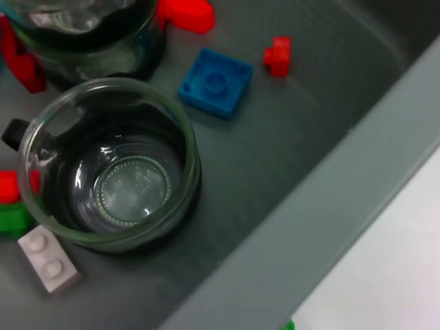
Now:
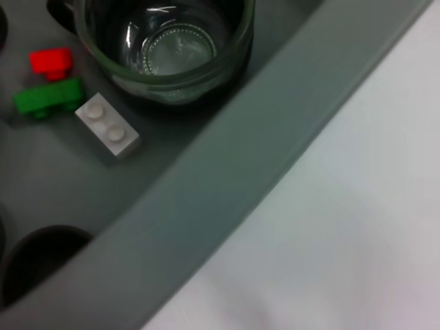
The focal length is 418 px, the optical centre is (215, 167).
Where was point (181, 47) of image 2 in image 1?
[134, 178]
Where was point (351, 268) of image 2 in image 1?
out of view
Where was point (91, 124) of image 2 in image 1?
[30, 255]
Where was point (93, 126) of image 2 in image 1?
[32, 257]
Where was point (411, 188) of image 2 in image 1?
out of view
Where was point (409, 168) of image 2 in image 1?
out of view
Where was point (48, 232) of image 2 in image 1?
out of view
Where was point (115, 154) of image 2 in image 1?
[49, 290]
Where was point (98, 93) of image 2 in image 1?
[41, 225]
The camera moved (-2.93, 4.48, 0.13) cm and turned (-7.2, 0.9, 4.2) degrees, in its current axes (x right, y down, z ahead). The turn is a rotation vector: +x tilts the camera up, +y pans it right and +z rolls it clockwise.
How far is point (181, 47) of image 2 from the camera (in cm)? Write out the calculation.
Match in image 1: (134, 178)
Lens distortion: small
With the camera's turn undone = (134, 178) rotated by (7.2, -0.9, -4.2) degrees = (126, 132)
Parallax in y = 132 - 47 = 85 px
Pixels from centre = 132 - 167 = -35 px
Depth = (focal length * move down - pixels from centre * move ahead) / parallax = (418 * 4.48 - (-35) * 0.13) / 85 = (1872.64 - (-4.55)) / 85 = 1877.19 / 85 = 22.1 cm
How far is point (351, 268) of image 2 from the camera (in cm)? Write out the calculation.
Match in image 1: out of view, so can't triangulate
Depth by eye: about 19.4 cm
